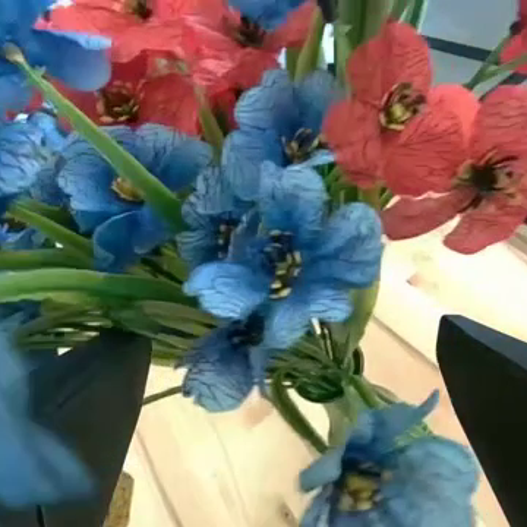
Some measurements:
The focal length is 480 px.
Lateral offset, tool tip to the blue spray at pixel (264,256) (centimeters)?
Left by 1.0 centimetres
